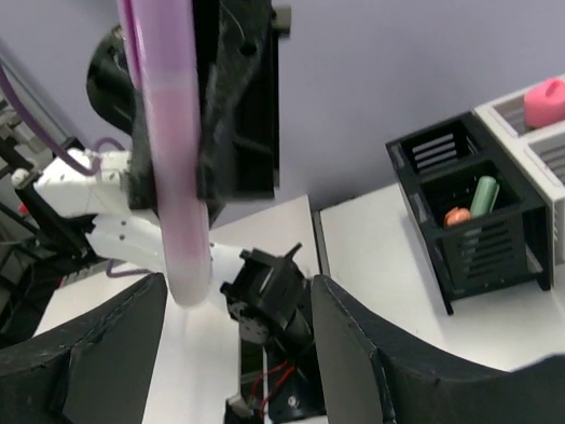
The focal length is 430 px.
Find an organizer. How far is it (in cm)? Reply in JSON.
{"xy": [498, 249], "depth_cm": 42.7}
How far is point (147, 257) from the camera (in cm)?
49.5
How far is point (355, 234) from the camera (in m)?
0.64
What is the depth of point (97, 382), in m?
0.09
